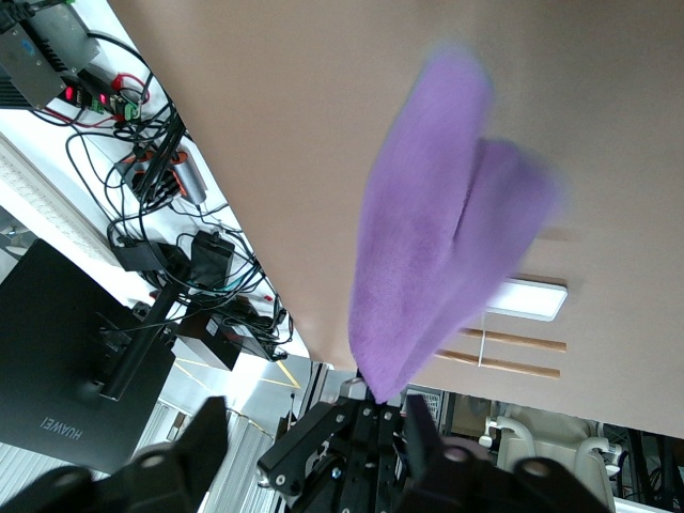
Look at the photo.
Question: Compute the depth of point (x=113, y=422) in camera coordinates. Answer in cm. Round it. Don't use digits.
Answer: Ninety centimetres

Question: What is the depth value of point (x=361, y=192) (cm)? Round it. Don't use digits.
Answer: Fifty-nine centimetres

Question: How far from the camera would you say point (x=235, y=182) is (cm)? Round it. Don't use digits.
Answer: Sixty-five centimetres

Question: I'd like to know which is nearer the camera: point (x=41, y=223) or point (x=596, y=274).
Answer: Point (x=596, y=274)

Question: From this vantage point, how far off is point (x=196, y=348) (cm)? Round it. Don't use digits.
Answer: One hundred nine centimetres

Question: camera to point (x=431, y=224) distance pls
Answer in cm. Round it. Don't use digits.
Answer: Twenty-four centimetres

